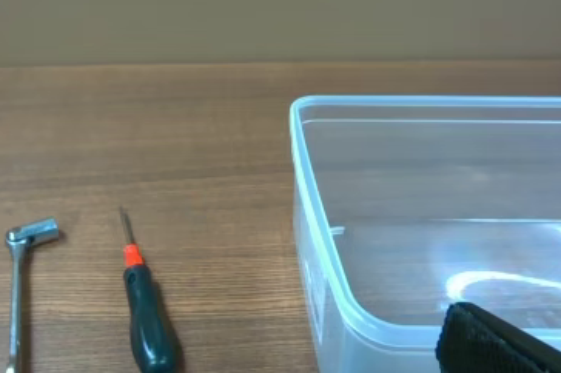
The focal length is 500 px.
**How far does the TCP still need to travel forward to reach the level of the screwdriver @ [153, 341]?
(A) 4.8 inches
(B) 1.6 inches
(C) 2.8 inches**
A

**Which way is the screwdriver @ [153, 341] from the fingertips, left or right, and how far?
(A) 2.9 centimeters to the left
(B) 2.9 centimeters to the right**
A

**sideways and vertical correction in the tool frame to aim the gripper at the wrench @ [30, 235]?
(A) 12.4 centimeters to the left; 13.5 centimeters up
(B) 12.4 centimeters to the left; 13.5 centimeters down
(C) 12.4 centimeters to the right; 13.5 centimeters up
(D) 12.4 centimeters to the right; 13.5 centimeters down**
B

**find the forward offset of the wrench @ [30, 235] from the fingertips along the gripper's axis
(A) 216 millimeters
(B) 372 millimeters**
A

